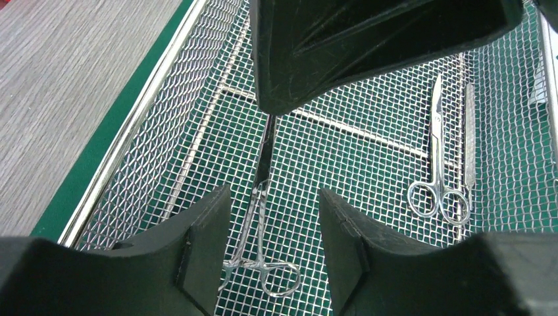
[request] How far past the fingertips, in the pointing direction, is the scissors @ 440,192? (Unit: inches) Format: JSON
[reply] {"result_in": 1.6}
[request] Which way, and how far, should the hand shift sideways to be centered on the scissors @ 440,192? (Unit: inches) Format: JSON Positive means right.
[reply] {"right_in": 5.1}
